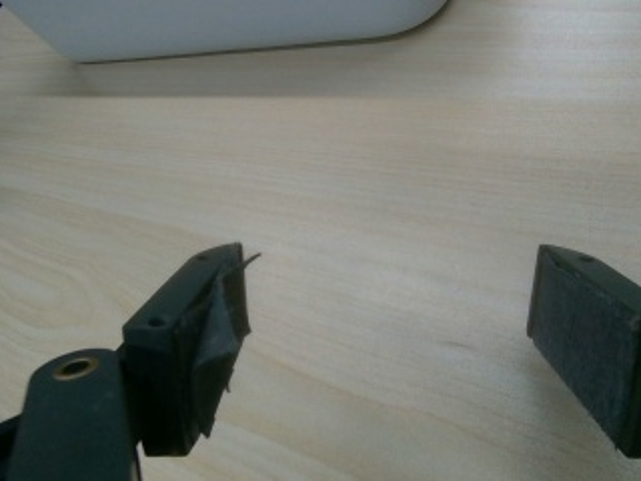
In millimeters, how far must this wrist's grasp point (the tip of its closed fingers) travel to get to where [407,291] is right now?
32

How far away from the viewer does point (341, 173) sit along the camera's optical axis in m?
0.176

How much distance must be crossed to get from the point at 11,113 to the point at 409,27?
0.292m

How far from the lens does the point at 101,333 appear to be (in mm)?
184

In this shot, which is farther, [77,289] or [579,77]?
[77,289]

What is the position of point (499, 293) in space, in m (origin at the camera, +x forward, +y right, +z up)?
(0.128, 0.054, -0.016)

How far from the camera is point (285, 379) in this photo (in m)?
0.142

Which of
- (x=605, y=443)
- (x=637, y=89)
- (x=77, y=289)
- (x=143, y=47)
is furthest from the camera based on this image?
(x=143, y=47)

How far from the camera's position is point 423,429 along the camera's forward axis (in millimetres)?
118

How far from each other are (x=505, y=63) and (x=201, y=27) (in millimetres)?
164

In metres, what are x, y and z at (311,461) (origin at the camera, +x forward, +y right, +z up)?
(0.126, -0.002, -0.064)

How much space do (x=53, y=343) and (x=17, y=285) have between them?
0.050m

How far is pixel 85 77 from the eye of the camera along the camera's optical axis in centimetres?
30.8

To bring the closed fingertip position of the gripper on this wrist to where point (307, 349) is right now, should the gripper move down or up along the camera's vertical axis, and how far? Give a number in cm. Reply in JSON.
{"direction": "down", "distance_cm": 3.0}

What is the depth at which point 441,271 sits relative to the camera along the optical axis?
138 millimetres

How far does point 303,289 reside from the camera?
6.14 inches

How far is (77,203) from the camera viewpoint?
237mm

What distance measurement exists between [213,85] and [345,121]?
0.308 feet

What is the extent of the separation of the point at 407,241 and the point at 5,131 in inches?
12.07

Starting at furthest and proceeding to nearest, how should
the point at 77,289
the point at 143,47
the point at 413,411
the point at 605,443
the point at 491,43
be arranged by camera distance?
the point at 143,47, the point at 77,289, the point at 491,43, the point at 413,411, the point at 605,443

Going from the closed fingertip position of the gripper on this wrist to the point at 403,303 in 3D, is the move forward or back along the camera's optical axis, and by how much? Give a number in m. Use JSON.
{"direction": "forward", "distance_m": 0.027}

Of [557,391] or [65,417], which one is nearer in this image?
[65,417]

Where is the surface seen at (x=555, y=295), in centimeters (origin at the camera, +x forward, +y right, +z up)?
(7.5, 4.2, -1.0)

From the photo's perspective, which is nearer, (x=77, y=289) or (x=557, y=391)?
(x=557, y=391)

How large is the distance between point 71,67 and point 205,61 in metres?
0.133

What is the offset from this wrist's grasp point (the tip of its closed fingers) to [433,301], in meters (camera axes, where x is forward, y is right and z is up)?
(0.023, 0.020, -0.013)

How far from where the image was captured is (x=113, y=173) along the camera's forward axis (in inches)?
9.34
